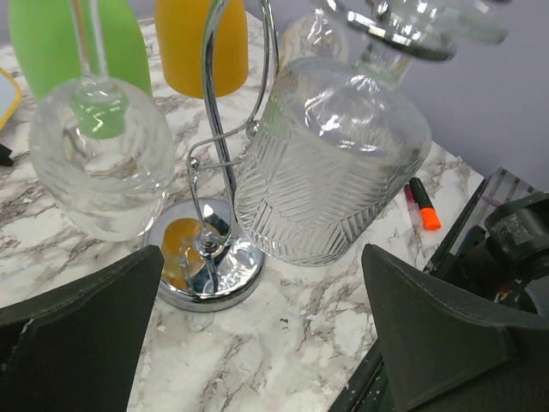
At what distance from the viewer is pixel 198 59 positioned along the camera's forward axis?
11.07 inches

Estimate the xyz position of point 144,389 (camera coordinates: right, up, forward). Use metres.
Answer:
(-0.122, -0.165, 0.307)

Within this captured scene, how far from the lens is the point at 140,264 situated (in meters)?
0.13

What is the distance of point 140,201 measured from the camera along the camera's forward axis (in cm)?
17.8

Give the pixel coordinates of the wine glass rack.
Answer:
(207,275)

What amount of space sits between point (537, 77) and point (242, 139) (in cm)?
51.8

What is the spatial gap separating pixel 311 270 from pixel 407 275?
32.9 centimetres

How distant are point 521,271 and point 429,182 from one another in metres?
0.24

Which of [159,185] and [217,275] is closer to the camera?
[159,185]

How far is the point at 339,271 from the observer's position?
44.0cm

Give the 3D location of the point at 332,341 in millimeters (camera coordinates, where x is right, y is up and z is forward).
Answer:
(63, -149, 381)

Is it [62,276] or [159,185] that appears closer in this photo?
[159,185]

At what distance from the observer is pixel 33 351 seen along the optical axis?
0.233ft

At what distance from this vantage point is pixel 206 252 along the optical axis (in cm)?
38.3

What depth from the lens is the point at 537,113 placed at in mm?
599

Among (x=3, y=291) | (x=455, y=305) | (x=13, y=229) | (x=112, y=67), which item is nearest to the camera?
(x=455, y=305)

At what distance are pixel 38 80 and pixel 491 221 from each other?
1.560 feet

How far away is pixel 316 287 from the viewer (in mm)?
418
